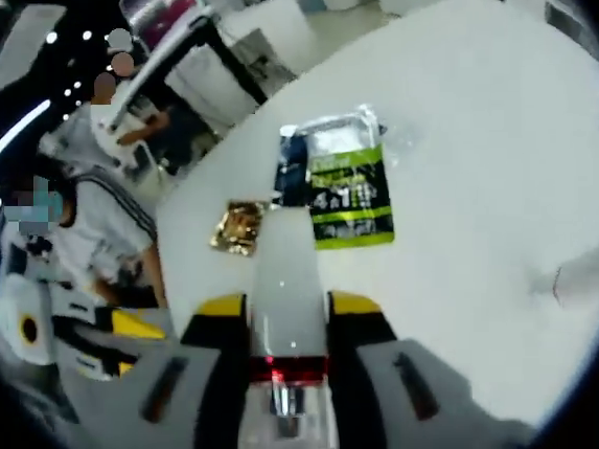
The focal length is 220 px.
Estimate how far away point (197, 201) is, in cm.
30.1
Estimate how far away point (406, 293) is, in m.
0.129
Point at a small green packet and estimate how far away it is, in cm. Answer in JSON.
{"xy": [347, 186], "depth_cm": 19.3}
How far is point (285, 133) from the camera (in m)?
0.274
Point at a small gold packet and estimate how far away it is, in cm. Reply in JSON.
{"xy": [236, 233], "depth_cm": 23.3}
